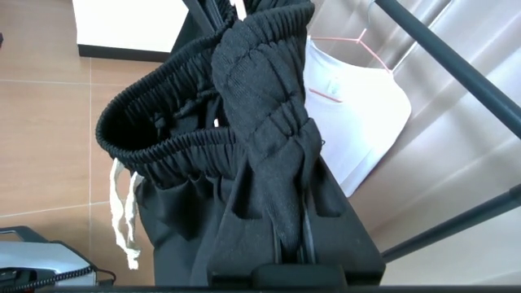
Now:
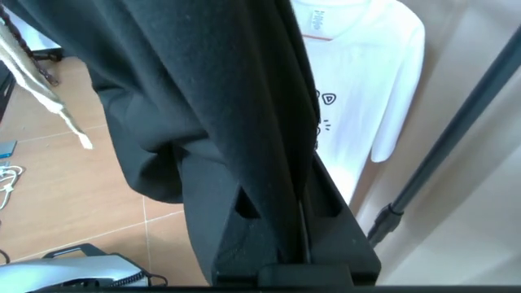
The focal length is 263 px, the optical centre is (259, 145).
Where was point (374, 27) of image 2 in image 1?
[378, 103]
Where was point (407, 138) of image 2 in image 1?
[369, 190]
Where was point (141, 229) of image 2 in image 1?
[83, 212]
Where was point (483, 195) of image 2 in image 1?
[417, 253]
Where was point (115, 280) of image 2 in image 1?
[57, 273]
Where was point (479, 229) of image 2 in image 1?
[406, 275]
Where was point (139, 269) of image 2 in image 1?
[87, 263]
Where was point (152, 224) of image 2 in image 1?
[97, 207]
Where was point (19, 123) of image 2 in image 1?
out of view
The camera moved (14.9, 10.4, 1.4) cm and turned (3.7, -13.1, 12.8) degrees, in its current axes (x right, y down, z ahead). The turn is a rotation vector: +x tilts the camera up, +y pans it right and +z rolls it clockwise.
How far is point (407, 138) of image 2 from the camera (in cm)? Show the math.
Same point in image 1: (369, 190)
Lens distortion: small
With the camera's turn undone = (369, 190) rotated by (-3.7, 13.1, -12.8) degrees = (461, 178)
Disparity in x = 461 - 407 = 54 px
Pixels from centre = 461 - 259 = 202 px
Depth = (focal length · move right - pixels from centre · move ahead) / disparity = (263 · 14.9 - 202 · 1.4) / 54 = (3918.7 - 282.8) / 54 = 3635.9 / 54 = 67.3 cm
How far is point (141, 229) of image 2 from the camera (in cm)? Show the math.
Same point in image 1: (83, 212)
Lens distortion: small
With the camera's turn undone = (83, 212) rotated by (-3.7, 13.1, -12.8) degrees = (175, 250)
Disparity in x = 175 - 141 = 34 px
Pixels from centre = 175 - 259 = -84 px
Depth = (focal length · move right - pixels from centre · move ahead) / disparity = (263 · 14.9 - (-84) · 1.4) / 34 = (3918.7 - (-117.6)) / 34 = 4036.3 / 34 = 118.7 cm
